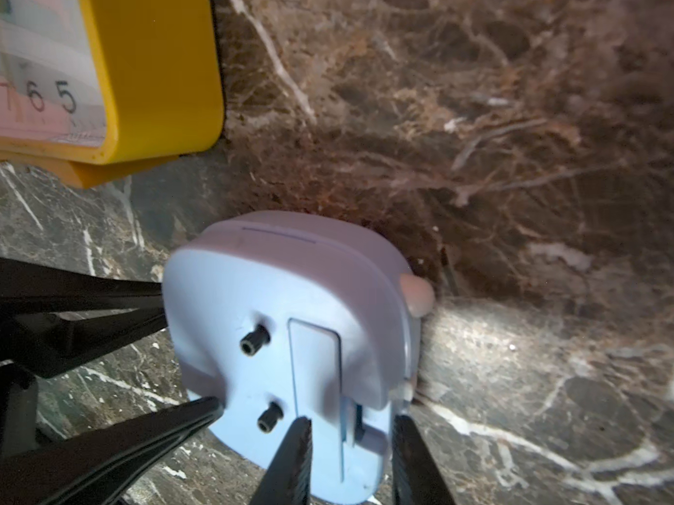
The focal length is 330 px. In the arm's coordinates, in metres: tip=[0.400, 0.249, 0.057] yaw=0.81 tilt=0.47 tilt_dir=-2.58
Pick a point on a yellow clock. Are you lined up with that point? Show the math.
Yellow clock: at (57, 46)
Going straight down, the gripper lands at: (355, 422)
Error right in the image ≈ -0.118 m
Error up in the image ≈ 0.101 m
Image right, in the arm's axes = (cos(yaw), sin(yaw)) = (cos(0.81), sin(0.81)) = (0.689, 0.724)
Image up, in the arm's axes = (-sin(yaw), cos(yaw)) = (-0.724, 0.689)
Move = error right × image right + error up × image up = -0.118 × (0.689, 0.724) + 0.101 × (-0.724, 0.689) = (-0.154, -0.016) m
Target = tip + move = (0.400, 0.249) + (-0.154, -0.016) = (0.246, 0.233) m
Length of the move = √((-0.154)² + (-0.016)²) = 0.155 m
Lined up (within 0.02 m)? 0.155 ≥ 0.02, so no
